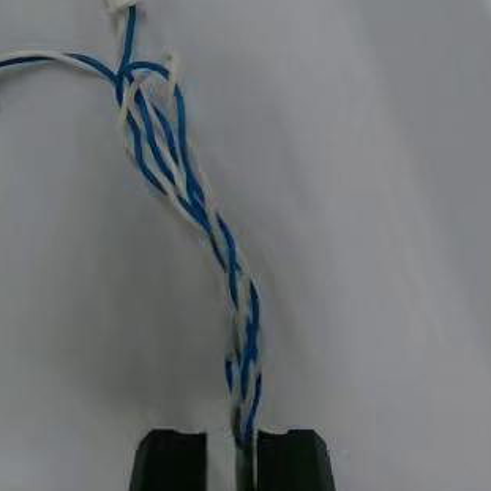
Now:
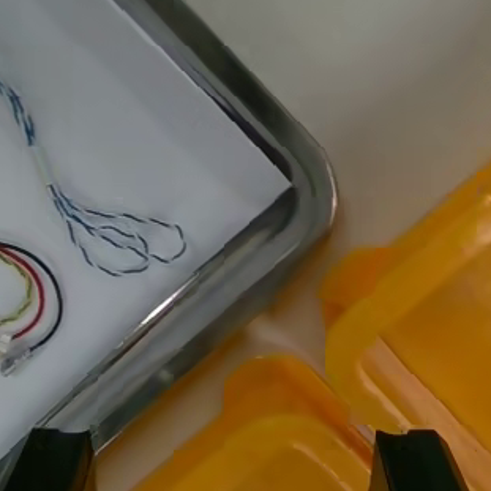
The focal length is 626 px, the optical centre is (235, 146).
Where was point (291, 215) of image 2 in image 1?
out of view
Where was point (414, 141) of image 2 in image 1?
out of view
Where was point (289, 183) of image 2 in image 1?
out of view
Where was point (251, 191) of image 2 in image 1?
out of view
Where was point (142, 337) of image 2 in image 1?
out of view
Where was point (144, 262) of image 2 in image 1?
out of view
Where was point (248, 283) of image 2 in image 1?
out of view
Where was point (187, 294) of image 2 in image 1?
out of view
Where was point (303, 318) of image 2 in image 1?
out of view
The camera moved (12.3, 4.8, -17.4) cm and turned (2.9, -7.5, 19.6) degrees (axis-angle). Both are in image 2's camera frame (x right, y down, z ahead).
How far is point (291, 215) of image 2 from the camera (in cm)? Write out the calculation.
Same point in image 1: out of view, so can't triangulate
Estimated depth ≈ 27.3 cm
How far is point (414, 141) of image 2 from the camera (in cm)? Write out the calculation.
Same point in image 1: out of view, so can't triangulate
Estimated depth ≈ 29.0 cm
